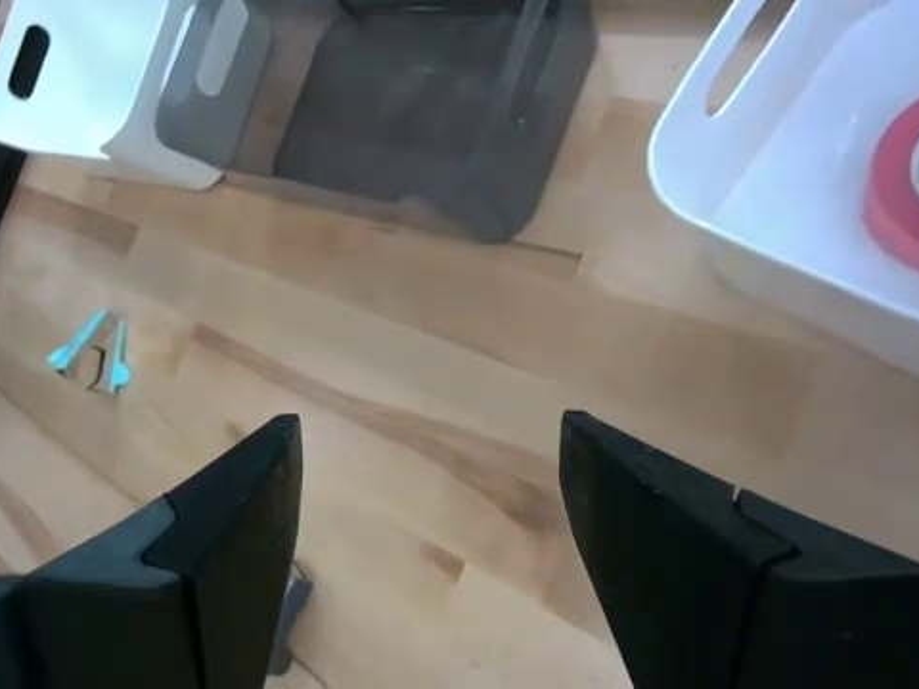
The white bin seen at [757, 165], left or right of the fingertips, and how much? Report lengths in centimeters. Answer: I'd say 13.5 cm to the right.
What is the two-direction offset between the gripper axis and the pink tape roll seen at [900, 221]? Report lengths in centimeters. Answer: Go 15.3 cm to the right and 2.3 cm up.
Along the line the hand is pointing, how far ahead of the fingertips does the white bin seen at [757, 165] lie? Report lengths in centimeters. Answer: 15.7 cm ahead.
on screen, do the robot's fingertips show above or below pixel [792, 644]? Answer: In the picture, the robot's fingertips are above pixel [792, 644].
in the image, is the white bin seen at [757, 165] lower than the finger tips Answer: No.
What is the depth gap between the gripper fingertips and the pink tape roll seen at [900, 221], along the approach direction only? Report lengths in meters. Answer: Around 0.103 m forward.
